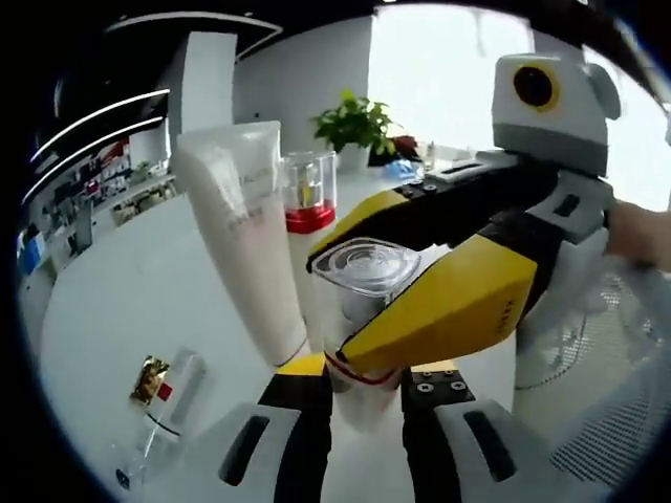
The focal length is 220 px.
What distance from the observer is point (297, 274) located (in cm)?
14.5

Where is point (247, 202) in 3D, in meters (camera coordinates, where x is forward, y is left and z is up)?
(0.093, 0.051, 0.026)

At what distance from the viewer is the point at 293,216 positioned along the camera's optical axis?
0.13m

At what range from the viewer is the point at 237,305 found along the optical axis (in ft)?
0.35

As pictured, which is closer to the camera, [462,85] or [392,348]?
[392,348]

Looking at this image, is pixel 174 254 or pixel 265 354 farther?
pixel 174 254

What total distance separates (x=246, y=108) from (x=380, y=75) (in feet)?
6.10

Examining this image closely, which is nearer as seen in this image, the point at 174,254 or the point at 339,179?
the point at 174,254

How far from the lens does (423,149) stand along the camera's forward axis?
4.574 feet

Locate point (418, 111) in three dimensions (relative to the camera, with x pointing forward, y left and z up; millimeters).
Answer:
(1774, -602, 1432)

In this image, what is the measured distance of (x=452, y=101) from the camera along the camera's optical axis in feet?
5.22

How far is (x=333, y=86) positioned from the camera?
1889 mm

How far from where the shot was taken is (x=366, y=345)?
46mm

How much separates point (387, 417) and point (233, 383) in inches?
5.34

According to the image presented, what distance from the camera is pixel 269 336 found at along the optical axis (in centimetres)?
12.5

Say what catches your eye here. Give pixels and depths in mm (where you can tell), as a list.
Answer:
- clear cap (364,276)
- round white table (126,303)
- red collar (310,219): 134 mm

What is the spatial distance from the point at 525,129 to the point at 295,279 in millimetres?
170

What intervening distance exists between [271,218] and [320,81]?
8.798 feet
